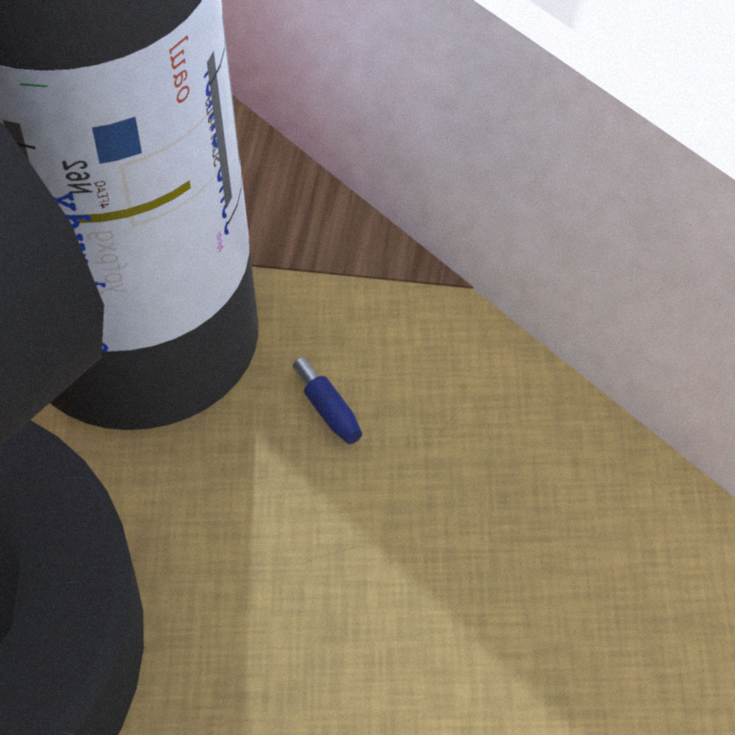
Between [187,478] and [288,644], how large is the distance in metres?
0.065

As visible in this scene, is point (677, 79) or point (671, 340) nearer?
point (671, 340)

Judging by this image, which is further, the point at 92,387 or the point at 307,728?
the point at 92,387

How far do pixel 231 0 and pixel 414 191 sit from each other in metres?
0.093

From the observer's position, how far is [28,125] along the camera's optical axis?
434 millimetres

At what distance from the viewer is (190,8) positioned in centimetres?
42.8

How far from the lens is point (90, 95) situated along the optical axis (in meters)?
0.426

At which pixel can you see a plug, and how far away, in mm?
[328, 402], 533 mm

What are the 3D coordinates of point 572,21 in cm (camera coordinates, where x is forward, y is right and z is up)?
(64.3, 7.6, 12.8)

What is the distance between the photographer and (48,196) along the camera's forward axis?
36.3 cm

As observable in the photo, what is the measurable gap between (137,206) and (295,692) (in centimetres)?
14.1

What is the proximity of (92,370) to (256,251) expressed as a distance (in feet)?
0.292

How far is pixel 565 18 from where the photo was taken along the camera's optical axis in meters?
0.644

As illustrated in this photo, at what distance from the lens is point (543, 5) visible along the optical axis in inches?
25.54

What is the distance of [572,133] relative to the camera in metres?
0.477

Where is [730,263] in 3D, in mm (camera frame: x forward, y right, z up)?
(455, 95, 27)

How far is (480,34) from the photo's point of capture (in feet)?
1.587

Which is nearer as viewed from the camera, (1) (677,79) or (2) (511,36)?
(2) (511,36)
